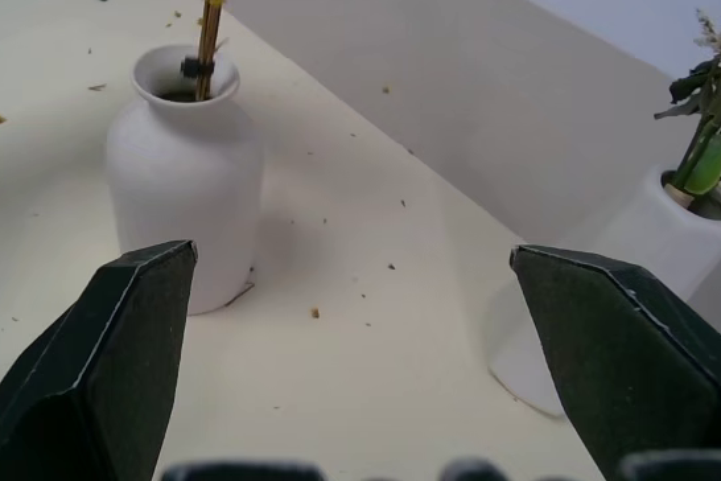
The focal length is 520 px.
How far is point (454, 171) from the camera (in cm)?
44.8
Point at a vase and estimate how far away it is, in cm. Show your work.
Position in the image: (184, 159)
Edges: (107, 179), (260, 179)
Apparent size = 260 - 107 = 153 px
Actual size ≈ 7.0 cm
Depth = focal length · actual size / apparent size = 520 · 7.0 / 153 = 23.8 cm
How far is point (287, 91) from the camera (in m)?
0.462
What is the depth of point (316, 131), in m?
0.432
